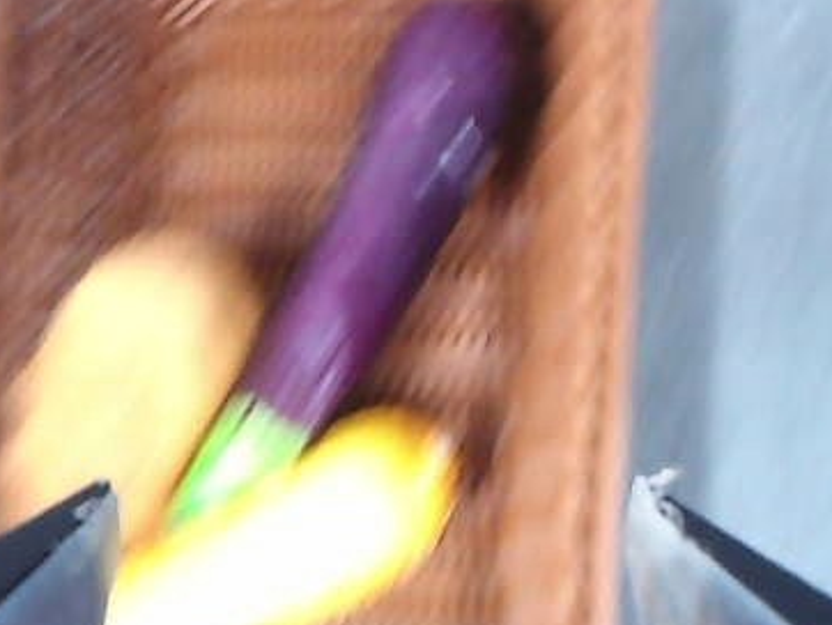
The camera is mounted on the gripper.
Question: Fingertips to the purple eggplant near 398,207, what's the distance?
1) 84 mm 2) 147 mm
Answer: 2)

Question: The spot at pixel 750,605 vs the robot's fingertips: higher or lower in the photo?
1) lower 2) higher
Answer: 1)

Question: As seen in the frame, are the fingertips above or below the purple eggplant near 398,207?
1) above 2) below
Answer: 2)

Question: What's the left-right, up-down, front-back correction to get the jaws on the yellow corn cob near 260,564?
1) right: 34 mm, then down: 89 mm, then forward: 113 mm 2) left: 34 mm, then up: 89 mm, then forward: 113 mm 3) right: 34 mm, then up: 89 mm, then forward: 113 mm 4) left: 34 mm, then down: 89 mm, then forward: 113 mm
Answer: 4)

